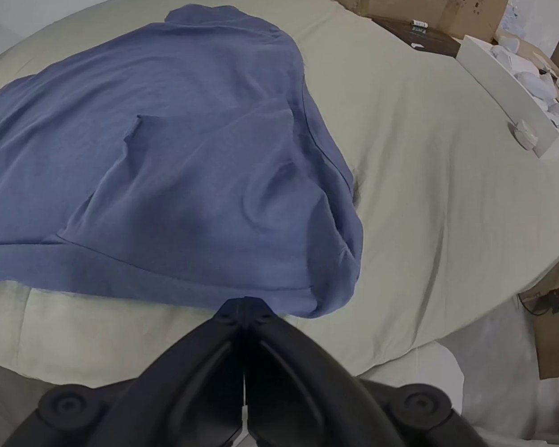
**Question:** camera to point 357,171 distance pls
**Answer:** Roughly 222 mm

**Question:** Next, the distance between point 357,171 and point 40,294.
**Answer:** Roughly 301 mm

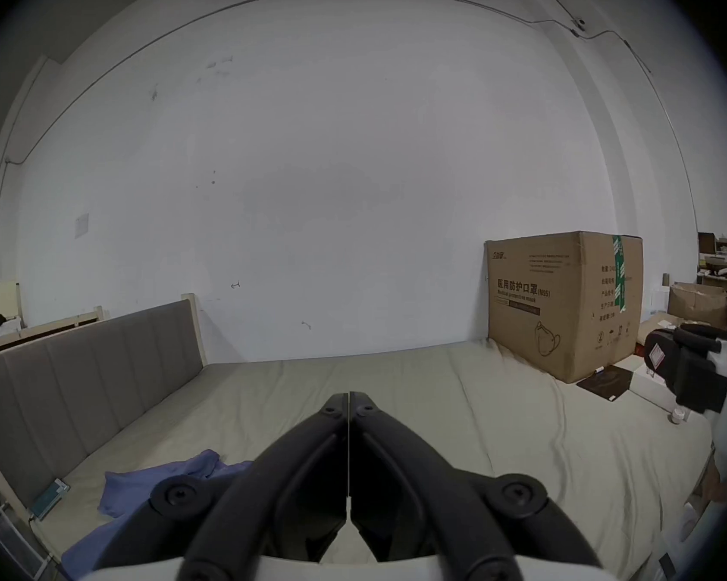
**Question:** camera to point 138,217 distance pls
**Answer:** Roughly 998 mm

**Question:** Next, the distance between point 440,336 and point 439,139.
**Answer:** Roughly 1013 mm

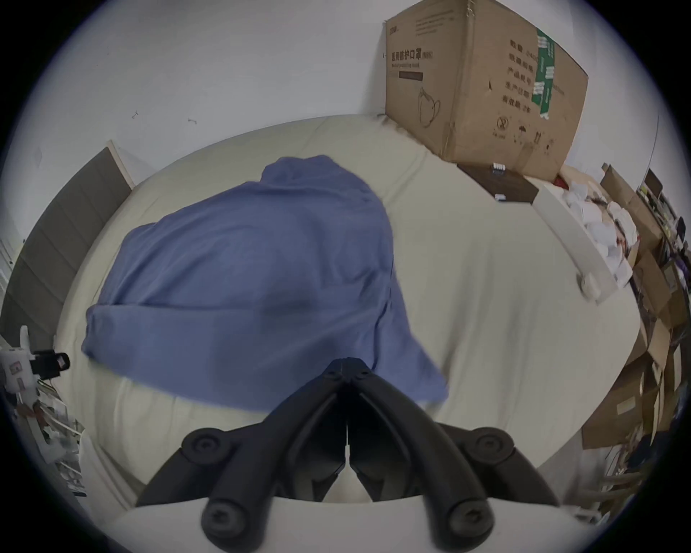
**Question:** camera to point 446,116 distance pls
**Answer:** Roughly 357 mm

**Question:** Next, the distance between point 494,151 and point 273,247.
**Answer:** Roughly 593 mm

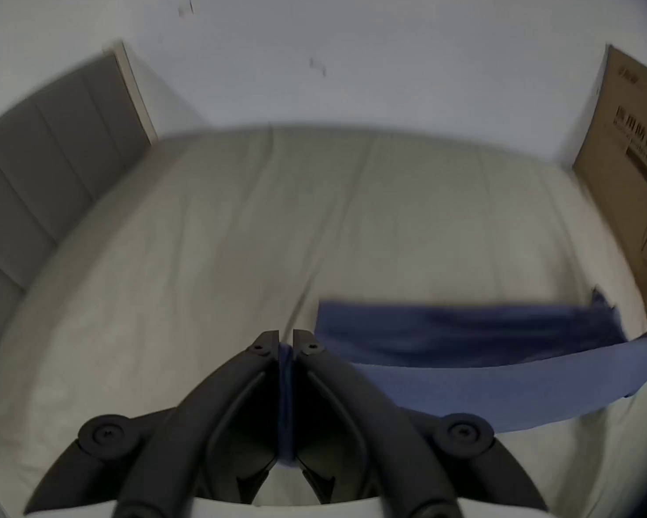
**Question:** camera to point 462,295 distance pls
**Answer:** Roughly 320 mm

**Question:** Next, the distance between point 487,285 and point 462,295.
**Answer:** Roughly 52 mm

